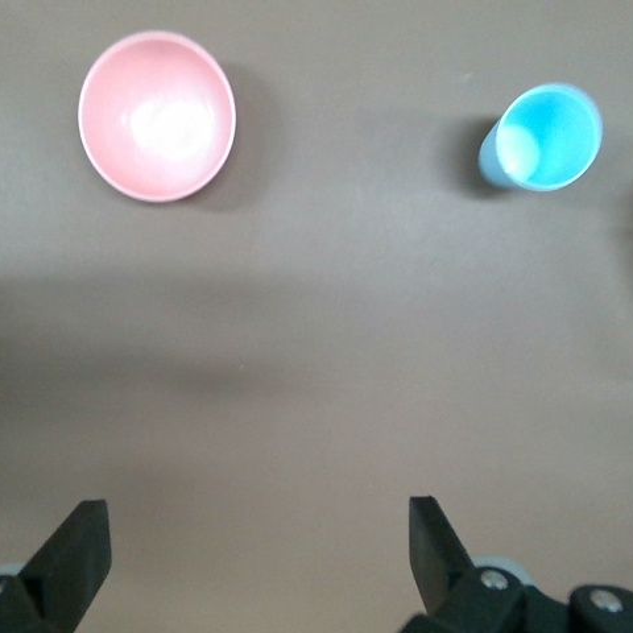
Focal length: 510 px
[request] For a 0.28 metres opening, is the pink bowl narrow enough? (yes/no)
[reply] Yes
